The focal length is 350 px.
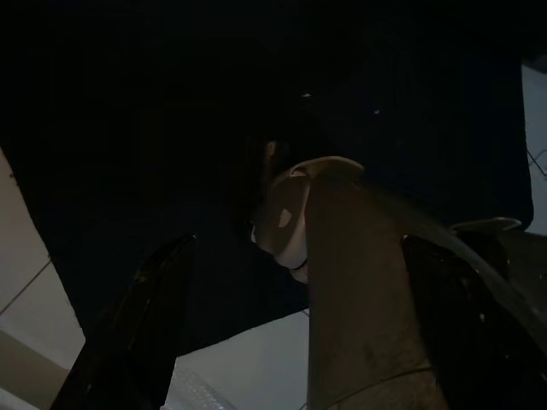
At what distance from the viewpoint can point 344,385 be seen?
0.11 meters

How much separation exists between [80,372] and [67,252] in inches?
21.33

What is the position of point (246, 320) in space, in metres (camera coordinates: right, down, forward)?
(-0.056, 0.206, 0.612)

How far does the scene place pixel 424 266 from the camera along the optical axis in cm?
9.8

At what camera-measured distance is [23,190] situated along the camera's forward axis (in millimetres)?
499

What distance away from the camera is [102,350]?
0.214 feet

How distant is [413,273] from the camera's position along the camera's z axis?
0.10 metres

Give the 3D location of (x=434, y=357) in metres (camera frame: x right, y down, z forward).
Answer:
(0.041, 0.040, 0.091)

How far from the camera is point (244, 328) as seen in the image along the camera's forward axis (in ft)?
2.00

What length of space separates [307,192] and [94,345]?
218 millimetres

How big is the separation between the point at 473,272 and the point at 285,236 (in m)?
0.21

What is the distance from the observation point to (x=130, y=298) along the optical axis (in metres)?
0.08

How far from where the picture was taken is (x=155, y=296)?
0.256 feet

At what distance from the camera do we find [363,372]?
0.358 ft

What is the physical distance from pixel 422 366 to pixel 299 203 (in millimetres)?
191

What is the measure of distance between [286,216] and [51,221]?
1.338ft

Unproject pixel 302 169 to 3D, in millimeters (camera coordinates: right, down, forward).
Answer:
(21, -30, 301)

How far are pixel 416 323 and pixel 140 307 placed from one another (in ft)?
0.25
